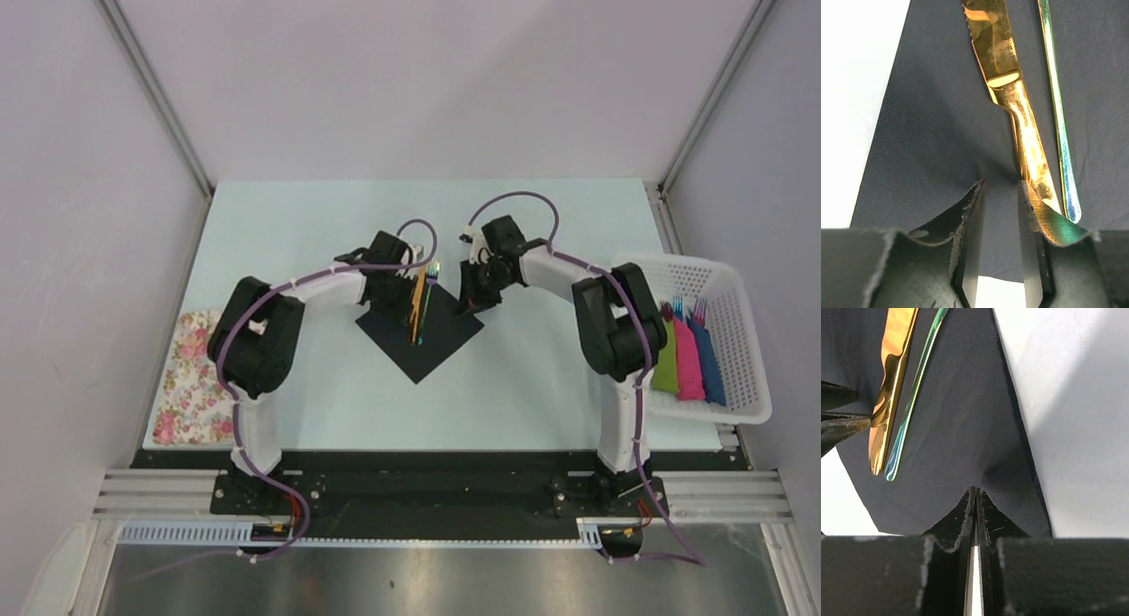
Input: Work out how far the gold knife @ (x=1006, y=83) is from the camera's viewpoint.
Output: 0.127 meters
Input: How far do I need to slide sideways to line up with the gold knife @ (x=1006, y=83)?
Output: 0.004 meters to the right
